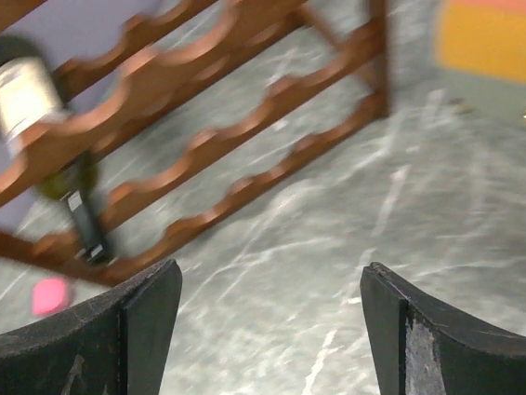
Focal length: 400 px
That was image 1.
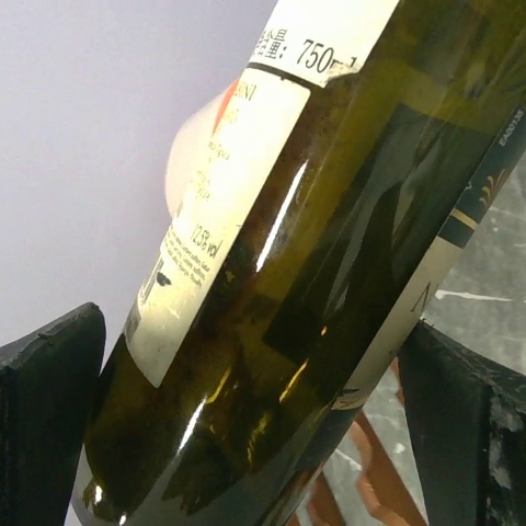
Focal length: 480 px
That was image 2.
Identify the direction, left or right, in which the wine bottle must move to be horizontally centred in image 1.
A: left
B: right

B

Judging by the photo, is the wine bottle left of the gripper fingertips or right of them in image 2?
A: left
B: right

B

